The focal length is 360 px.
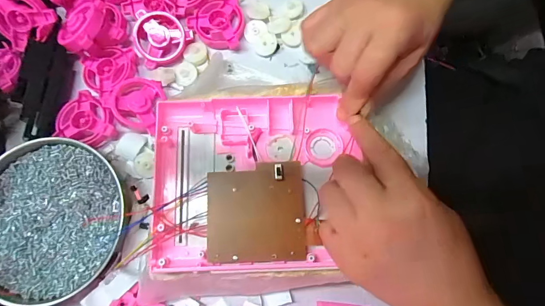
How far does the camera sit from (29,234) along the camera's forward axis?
299 mm

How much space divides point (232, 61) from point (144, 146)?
11.6cm

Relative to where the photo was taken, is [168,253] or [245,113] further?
[245,113]

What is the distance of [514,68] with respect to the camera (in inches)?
14.60

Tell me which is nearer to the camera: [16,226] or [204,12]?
[16,226]

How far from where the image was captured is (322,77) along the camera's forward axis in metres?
0.290

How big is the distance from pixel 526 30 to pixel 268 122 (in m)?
0.882

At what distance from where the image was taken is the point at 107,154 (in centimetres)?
32.8

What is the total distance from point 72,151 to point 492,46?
3.223 ft

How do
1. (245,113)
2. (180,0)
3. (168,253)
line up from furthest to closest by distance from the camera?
(180,0) → (245,113) → (168,253)

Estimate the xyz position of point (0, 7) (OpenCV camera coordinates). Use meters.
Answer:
(-0.242, -0.129, 0.314)

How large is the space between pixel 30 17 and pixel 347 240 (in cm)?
33.4

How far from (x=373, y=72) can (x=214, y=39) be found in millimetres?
162

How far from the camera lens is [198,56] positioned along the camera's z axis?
34.6cm

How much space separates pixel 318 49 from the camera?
0.870 ft

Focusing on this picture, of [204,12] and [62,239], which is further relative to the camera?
[204,12]

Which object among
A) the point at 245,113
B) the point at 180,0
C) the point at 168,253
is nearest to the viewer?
the point at 168,253

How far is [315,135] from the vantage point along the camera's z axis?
0.965 ft

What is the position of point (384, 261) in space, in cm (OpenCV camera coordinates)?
(6.9, 6.7, 21.8)

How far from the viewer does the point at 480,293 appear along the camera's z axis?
20.6 centimetres

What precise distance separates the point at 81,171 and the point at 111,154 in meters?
0.031

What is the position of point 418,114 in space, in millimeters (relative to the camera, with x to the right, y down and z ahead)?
(132, -35, 321)

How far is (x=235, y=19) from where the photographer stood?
353mm
